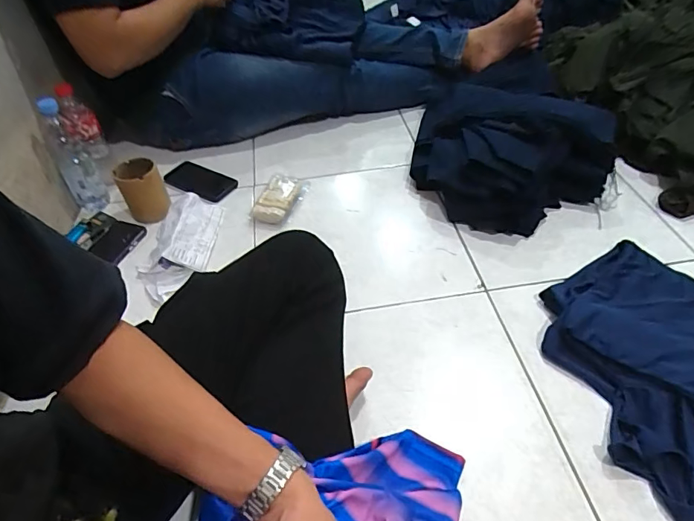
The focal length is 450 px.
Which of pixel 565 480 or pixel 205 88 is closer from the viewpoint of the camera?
pixel 565 480

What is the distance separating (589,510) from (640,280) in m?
0.38

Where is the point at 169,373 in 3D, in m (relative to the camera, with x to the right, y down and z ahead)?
(-0.162, 0.103, 0.411)

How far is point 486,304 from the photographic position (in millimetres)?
768

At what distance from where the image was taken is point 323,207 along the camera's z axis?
0.95 metres

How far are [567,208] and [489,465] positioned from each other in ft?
1.89

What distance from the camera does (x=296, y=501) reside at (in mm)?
379

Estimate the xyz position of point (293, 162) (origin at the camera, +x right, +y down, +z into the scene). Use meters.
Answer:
(-0.133, -0.244, 1.120)

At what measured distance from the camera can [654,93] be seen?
1.00 meters

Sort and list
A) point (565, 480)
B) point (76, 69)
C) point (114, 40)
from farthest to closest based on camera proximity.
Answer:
point (76, 69), point (114, 40), point (565, 480)

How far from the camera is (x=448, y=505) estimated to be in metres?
0.53

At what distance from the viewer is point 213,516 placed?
16.97 inches

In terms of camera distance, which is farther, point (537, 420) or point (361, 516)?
point (537, 420)

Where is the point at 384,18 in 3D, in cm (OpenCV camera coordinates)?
(12.0, -77.0, 143.0)

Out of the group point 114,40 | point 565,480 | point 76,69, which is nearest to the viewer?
point 565,480

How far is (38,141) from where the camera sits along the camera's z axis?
33.66 inches

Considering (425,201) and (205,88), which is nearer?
(425,201)

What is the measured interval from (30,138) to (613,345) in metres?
1.05

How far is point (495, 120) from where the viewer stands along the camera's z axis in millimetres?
936

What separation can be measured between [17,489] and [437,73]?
1.16 m

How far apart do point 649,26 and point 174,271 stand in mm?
1249

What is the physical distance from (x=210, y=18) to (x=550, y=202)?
2.752ft

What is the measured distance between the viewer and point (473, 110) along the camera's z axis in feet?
3.18
